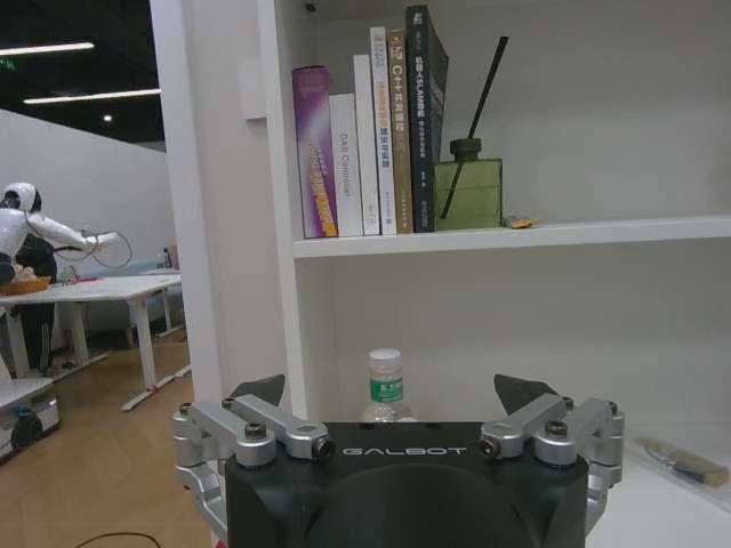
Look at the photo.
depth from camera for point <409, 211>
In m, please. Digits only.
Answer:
0.540
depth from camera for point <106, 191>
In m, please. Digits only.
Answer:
4.324
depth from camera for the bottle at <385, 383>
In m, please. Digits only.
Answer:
0.536
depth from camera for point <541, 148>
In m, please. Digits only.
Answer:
0.695
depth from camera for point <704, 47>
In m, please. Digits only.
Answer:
0.655
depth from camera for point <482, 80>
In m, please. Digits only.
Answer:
0.687
